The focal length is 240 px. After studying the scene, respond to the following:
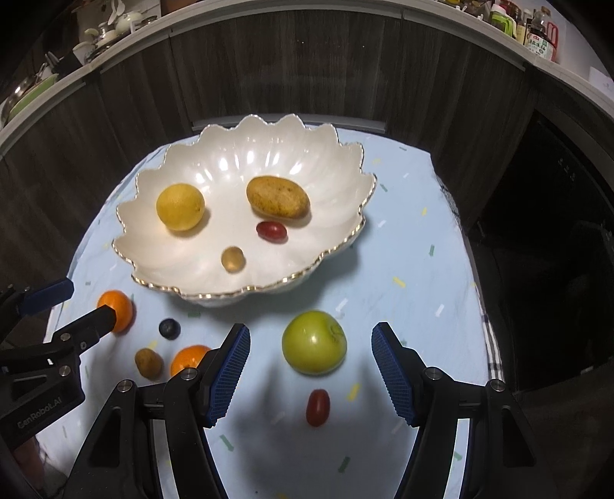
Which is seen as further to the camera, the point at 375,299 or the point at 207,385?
the point at 375,299

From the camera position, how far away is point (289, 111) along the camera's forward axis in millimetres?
544

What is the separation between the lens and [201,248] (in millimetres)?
241

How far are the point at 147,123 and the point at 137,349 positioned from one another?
779mm

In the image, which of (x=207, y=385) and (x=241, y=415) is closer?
(x=207, y=385)

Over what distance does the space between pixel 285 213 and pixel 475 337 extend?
8.98 inches

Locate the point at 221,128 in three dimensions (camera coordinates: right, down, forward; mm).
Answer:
(-130, -200, 288)

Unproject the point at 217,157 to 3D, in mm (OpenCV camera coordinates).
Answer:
(-133, -153, 296)

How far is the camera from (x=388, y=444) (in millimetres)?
141

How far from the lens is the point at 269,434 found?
0.492ft

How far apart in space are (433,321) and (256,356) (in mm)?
161

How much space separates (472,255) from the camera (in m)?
0.71

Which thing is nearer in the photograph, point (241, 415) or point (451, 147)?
point (241, 415)

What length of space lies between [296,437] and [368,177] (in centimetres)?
23.6

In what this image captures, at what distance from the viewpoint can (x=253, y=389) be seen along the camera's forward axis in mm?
170

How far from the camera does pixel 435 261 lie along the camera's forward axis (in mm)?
229

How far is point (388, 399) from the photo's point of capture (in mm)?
163

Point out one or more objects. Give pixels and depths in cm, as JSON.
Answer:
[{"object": "worktop", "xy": [403, 276], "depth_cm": 22.3}, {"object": "bowl", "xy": [345, 169], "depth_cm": 24.9}]
